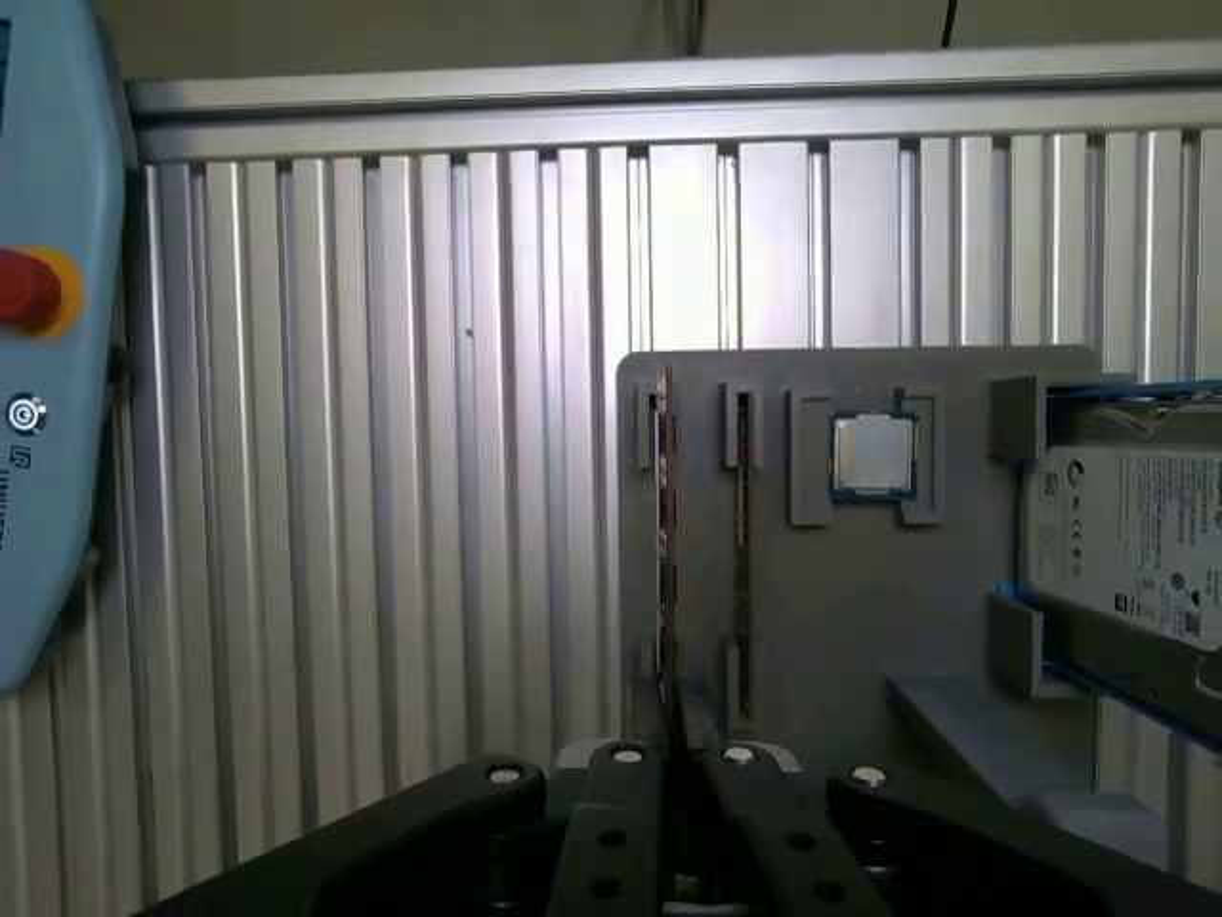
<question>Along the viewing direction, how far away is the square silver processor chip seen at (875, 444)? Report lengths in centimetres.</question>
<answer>31.2 cm</answer>
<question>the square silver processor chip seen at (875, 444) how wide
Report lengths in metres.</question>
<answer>0.033 m</answer>
